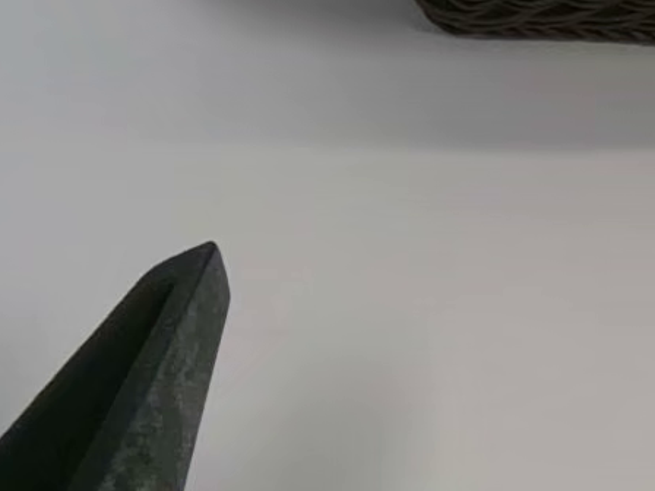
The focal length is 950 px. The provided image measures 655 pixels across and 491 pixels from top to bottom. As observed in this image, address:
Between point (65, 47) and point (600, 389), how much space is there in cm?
21.6

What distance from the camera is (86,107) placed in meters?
0.334

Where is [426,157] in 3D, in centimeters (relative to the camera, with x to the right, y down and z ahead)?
(3.4, -2.9, 31.7)

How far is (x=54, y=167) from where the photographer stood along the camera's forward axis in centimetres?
32.2

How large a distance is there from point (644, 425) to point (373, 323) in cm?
8.6

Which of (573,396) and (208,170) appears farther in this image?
(208,170)

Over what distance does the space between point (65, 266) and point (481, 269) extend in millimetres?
126

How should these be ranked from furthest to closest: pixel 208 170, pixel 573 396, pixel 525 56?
pixel 525 56 → pixel 208 170 → pixel 573 396

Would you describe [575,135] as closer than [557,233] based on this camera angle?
No

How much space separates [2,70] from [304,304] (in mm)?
137

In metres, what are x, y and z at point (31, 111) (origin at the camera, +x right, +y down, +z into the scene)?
(-0.094, -0.043, 0.334)

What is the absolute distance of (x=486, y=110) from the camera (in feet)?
1.072

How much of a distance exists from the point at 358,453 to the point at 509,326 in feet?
0.197

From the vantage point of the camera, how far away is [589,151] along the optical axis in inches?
12.43

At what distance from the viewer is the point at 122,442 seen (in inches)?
3.59

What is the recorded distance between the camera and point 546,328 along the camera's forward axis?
0.281 m

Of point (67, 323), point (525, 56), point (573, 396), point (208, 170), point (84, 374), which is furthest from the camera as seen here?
point (525, 56)

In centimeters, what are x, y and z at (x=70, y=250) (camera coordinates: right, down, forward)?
(-7.6, 0.2, 30.5)

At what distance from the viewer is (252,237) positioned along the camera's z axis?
30.4 cm

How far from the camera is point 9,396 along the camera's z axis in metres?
0.281

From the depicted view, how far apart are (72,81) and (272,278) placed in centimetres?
10.4

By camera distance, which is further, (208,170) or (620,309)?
(208,170)

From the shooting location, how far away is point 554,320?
0.926 feet
